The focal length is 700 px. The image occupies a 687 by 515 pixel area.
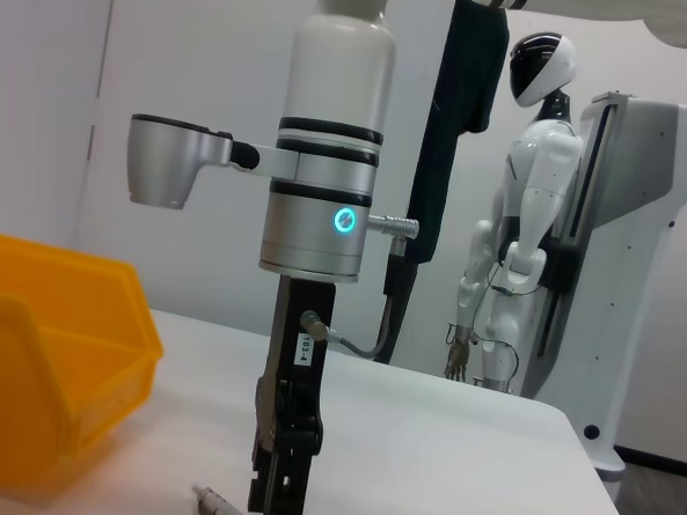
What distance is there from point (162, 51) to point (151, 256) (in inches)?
9.95

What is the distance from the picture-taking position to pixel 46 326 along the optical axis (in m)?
0.527

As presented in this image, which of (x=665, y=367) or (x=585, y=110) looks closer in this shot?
(x=585, y=110)

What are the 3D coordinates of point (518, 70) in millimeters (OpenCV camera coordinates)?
(500, -537, 2046)

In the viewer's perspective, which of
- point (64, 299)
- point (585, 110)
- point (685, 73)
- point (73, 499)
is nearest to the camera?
point (73, 499)

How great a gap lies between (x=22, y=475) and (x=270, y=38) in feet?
1.941

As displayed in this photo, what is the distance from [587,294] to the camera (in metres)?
1.979

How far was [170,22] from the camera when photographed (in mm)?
852

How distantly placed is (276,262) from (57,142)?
21.45 inches

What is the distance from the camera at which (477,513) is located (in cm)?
50.9

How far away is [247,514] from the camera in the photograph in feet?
1.458

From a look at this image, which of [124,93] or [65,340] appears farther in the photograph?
[124,93]

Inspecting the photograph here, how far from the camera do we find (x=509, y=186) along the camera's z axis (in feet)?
6.794

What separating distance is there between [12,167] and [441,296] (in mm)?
2170

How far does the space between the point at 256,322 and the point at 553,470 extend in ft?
1.389

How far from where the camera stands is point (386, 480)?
0.528 metres

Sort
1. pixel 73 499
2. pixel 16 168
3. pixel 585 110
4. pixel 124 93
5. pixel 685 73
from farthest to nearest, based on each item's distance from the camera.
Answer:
pixel 685 73, pixel 585 110, pixel 124 93, pixel 16 168, pixel 73 499

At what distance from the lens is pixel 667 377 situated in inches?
108.45

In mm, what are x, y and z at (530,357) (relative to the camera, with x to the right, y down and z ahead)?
(533, 286, 2029)

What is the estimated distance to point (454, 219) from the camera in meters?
2.702

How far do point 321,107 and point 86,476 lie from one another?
0.283 meters

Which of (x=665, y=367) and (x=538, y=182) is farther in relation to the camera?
(x=665, y=367)

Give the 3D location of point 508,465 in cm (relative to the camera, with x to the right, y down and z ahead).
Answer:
(14.0, 17.8, 60.4)
